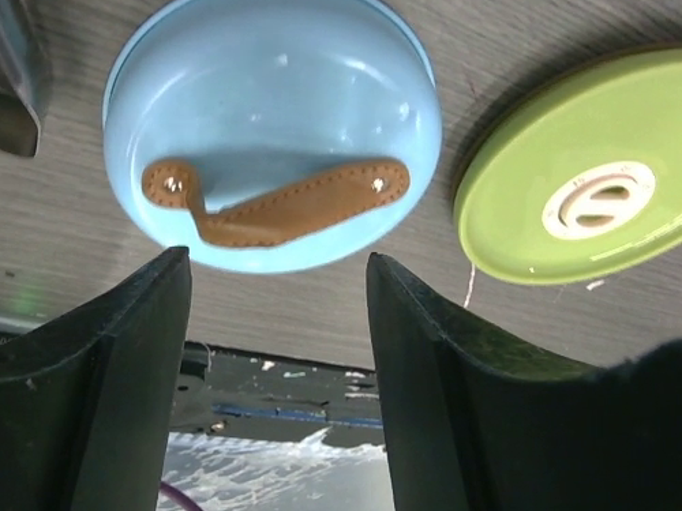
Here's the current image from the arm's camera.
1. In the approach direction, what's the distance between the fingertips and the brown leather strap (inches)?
About 0.7 in
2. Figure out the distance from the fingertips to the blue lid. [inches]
About 1.6 in
